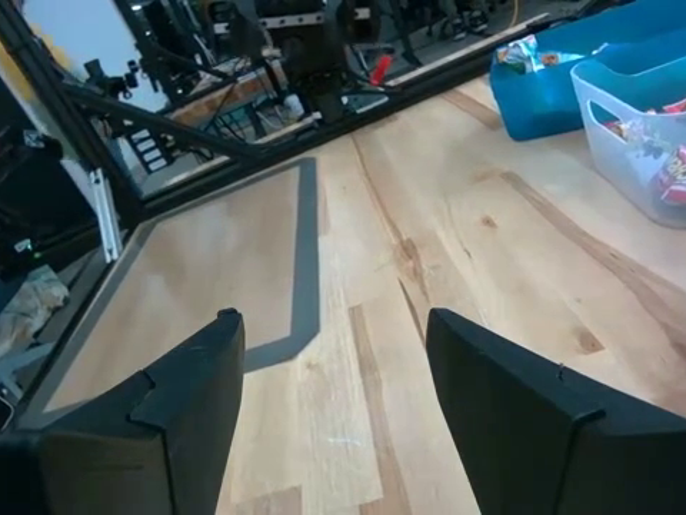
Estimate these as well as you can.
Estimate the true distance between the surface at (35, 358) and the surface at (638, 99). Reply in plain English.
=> The actual distance between the surface at (35, 358) and the surface at (638, 99) is close to 97.5in.
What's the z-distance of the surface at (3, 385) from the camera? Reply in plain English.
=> From the viewpoint of this photo, the surface at (3, 385) is 77.8in away.
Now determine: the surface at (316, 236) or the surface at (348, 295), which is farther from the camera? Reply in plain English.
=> Comparing how far the surface at (316, 236) and the surface at (348, 295) are from the camera, the farther is the surface at (316, 236).
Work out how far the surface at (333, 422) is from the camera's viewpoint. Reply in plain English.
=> Along the camera's viewing axis, the surface at (333, 422) is 10.9in out.
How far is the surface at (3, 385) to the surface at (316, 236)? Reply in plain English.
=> The surface at (3, 385) and the surface at (316, 236) sit about 86.9in from each other.
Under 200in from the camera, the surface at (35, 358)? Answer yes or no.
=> yes
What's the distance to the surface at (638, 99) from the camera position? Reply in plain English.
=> The range from the camera to the surface at (638, 99) is 14.9in.
